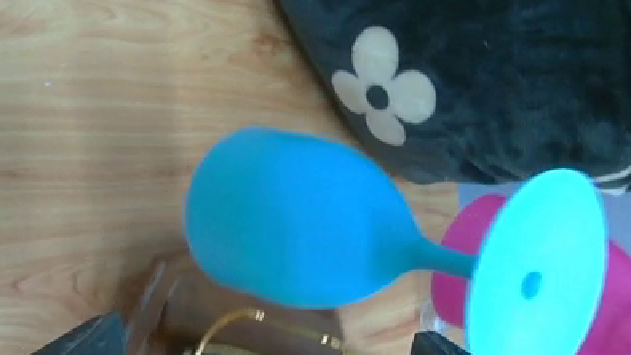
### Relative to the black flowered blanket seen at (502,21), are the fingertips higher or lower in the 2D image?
lower

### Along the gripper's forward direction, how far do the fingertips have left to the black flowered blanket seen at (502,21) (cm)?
35.6 cm

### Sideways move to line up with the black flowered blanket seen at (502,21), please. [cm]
right by 17.2 cm

